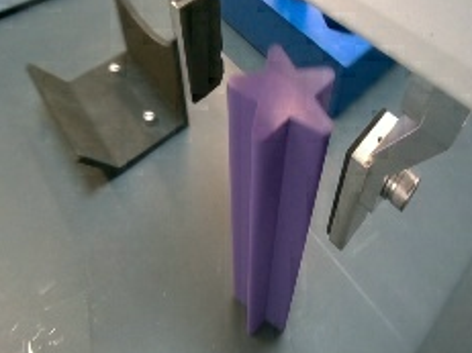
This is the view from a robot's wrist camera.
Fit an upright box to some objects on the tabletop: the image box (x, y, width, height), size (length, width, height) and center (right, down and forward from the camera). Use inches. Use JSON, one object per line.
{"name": "purple star-shaped prism", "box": [229, 47, 106, 286], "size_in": [1.6, 1.5, 5.9], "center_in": [0.7, 1.1, 7.1]}

